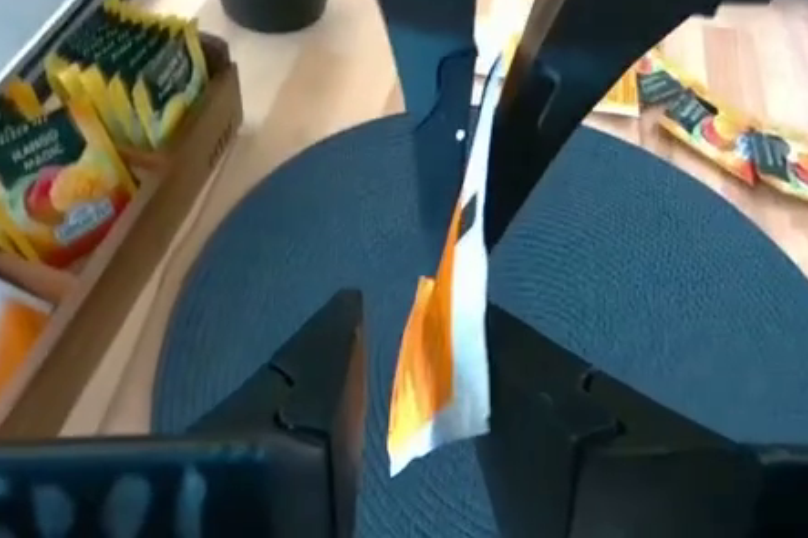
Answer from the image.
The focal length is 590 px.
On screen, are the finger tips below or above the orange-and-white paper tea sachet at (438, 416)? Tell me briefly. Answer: The finger tips appear above the orange-and-white paper tea sachet at (438, 416) in the frame.
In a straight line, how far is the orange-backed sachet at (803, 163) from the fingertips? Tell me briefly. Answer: Approximately 418mm.
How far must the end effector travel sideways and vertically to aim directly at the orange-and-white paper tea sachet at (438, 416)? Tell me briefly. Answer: The offset is 1mm to the right and 5mm down.
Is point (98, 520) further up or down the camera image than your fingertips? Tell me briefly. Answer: Point (98, 520) is further down in the camera image.
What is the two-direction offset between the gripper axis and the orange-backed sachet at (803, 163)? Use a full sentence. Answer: It's 292mm to the right and 49mm down in the gripper's frame.
